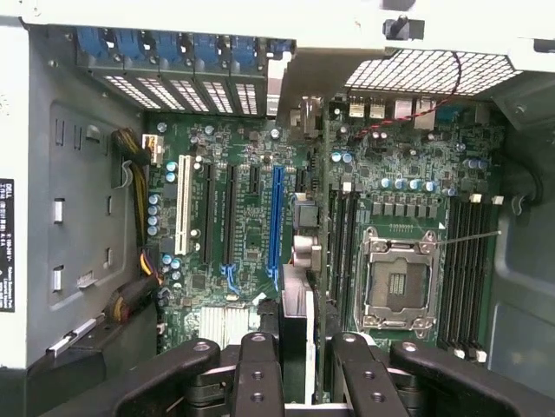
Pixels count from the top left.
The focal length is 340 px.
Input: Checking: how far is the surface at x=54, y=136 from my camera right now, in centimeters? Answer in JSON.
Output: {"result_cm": 18.0}
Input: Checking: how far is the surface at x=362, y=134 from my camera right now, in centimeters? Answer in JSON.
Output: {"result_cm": 28.4}
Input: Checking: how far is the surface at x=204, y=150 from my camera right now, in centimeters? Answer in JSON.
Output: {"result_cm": 30.4}
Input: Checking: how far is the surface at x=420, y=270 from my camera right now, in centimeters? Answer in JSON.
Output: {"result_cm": 31.4}
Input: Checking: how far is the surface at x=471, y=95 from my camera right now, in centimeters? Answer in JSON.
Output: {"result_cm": 27.0}
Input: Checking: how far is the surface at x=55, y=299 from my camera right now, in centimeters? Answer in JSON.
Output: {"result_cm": 18.8}
